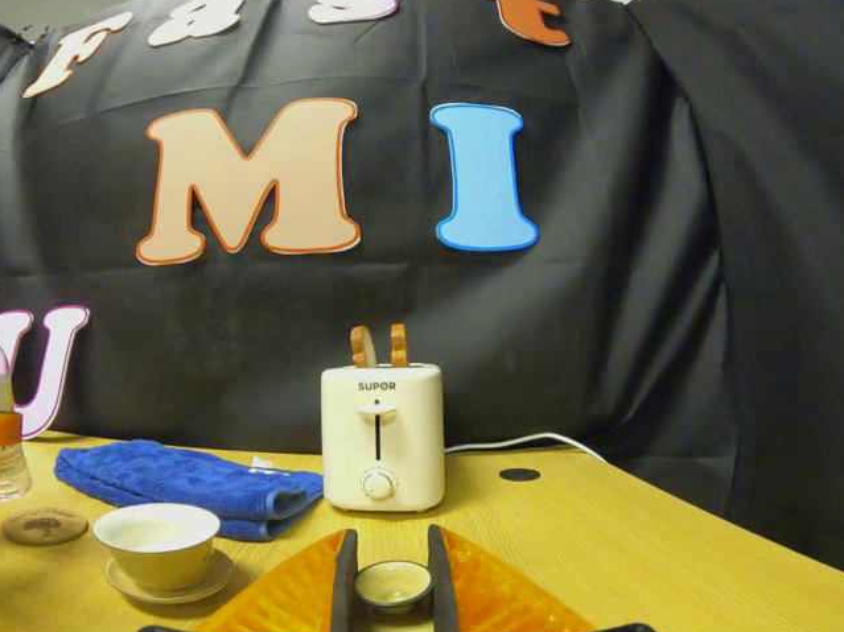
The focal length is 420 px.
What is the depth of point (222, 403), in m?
0.709
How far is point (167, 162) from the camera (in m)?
0.633
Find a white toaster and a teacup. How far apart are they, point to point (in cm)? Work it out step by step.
White toaster: pixel (381, 401), depth ≈ 41.9 cm
Teacup: pixel (159, 536), depth ≈ 24.7 cm
Gap in the image plane ≈ 18.4 cm
Depth gap = 41.9 - 24.7 = 17.2 cm
Straight-line distance = √(gap in the image plane² + depth gap²) = √(18.4² + 17.2²) = 25.2 cm
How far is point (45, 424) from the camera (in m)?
0.566
